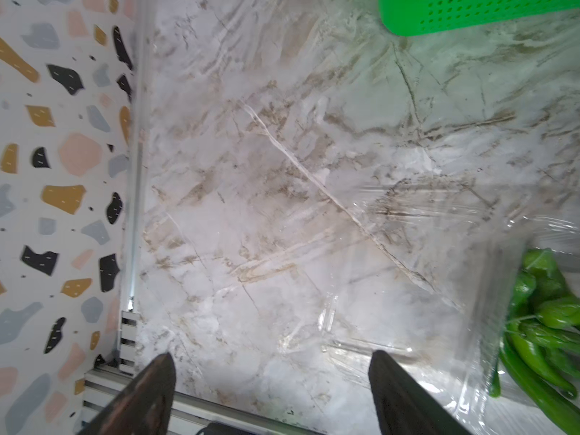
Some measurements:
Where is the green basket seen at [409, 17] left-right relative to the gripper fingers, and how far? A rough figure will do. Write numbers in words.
right: one hundred twenty-eight millimetres
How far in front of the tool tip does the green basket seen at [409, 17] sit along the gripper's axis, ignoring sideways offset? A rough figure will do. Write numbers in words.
two hundred twenty-five millimetres
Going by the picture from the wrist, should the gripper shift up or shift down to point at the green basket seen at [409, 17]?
up
